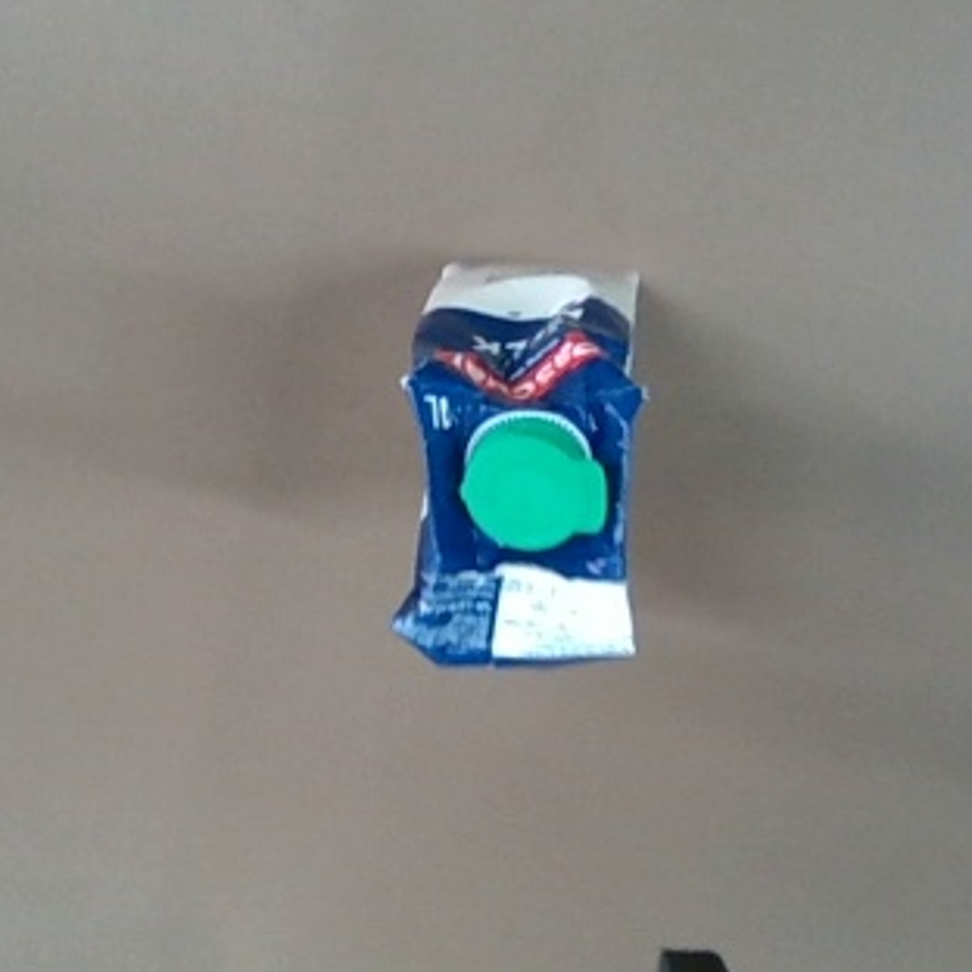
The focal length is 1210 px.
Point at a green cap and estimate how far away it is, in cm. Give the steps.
Position in the image: (534, 487)
Opposite edges: (465, 481), (605, 481)
Apparent size = 605 - 465 = 140 px
Physical size ~ 3.3 cm
Depth = focal length * physical size / apparent size = 1210 * 3.3 / 140 = 28.5 cm
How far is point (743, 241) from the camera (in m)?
0.449
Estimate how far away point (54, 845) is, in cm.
58.9
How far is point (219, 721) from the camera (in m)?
0.551
